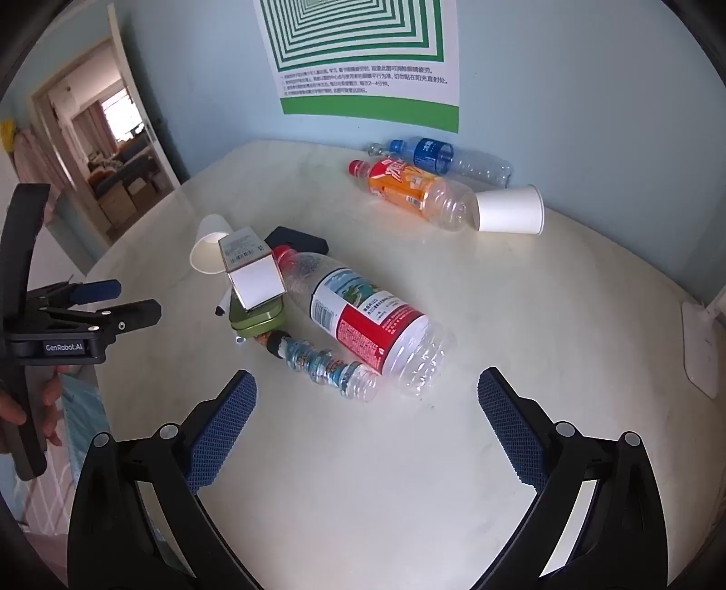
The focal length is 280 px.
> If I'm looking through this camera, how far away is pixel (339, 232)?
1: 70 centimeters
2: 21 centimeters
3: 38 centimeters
3: 38 centimeters
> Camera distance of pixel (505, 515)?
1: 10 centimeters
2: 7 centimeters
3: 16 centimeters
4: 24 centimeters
3: 16 centimeters
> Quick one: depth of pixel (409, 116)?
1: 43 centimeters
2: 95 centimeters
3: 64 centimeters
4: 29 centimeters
1: 43 centimeters
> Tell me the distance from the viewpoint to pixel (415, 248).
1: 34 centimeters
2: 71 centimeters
1: 34 centimeters
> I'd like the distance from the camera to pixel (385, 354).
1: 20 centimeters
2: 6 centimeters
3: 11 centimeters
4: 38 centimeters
1: 20 centimeters
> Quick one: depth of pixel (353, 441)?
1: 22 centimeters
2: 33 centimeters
1: 22 centimeters
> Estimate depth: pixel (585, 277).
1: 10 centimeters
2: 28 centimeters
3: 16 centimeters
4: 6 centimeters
2: 28 centimeters
